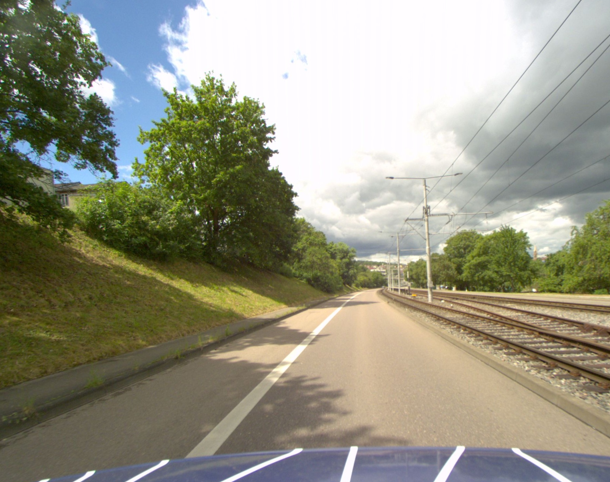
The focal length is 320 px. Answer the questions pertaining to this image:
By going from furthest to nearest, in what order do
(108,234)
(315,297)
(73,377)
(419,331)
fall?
(315,297) > (108,234) > (419,331) > (73,377)

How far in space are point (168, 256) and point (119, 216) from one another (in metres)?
3.74

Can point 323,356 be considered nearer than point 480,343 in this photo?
Yes

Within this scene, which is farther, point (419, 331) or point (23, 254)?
point (23, 254)

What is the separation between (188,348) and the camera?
8.88m

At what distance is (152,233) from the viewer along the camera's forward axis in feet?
61.8

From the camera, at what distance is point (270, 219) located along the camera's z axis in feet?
90.5

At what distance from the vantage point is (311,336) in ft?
35.0

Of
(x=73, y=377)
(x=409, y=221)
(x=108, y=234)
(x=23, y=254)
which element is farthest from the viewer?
(x=409, y=221)

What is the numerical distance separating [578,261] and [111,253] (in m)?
39.2

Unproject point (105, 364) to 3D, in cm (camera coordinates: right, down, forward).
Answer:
(-427, 273, 736)

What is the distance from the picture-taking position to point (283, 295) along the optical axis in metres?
28.8

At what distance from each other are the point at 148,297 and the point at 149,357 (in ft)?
20.9

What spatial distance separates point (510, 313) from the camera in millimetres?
14188

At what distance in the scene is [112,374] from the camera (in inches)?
252

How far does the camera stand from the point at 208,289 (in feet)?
62.2

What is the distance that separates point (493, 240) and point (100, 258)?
61.7 metres

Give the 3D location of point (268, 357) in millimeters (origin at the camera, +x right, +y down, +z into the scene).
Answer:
(-844, 2879, 7677)

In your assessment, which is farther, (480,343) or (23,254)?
(23,254)

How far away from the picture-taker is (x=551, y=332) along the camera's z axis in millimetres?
8815

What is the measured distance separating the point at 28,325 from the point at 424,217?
25.4 m

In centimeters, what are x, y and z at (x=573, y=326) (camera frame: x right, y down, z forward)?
(857, 264, 855)

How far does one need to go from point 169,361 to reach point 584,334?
11127 mm
